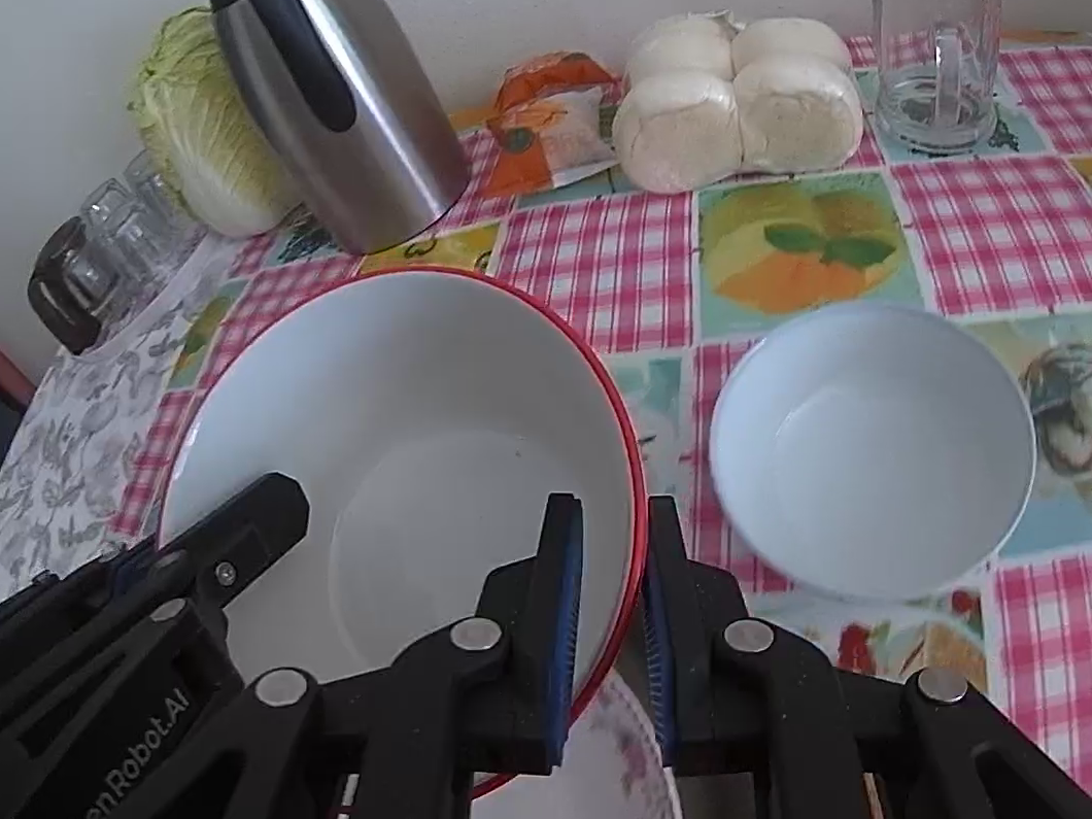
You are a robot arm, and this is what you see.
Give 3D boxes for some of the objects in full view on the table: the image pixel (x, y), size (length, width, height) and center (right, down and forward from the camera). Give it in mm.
- white bowl: [860, 450]; [114, 105, 50]; [121, 22, 213] mm

